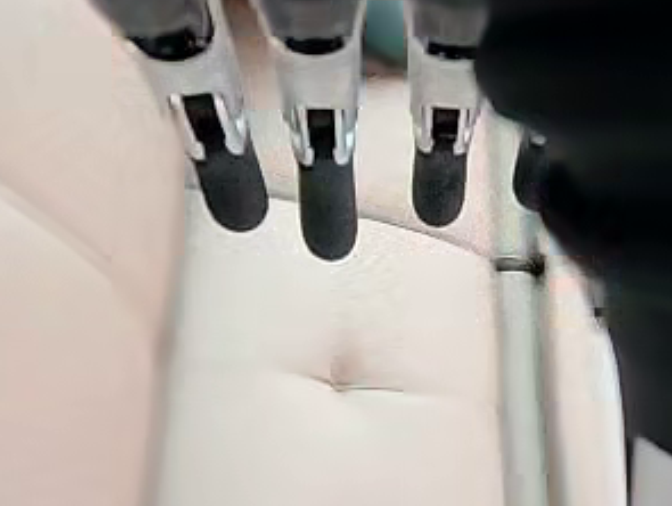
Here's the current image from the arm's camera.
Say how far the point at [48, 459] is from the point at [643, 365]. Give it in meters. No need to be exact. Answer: 0.50 m.
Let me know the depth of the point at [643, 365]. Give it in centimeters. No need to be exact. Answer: 6 cm.
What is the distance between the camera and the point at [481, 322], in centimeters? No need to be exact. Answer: 78 cm.
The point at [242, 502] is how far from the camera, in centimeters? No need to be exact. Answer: 59 cm.
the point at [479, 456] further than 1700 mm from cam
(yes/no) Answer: No.
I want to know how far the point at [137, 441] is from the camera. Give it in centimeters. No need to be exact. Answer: 60 cm.
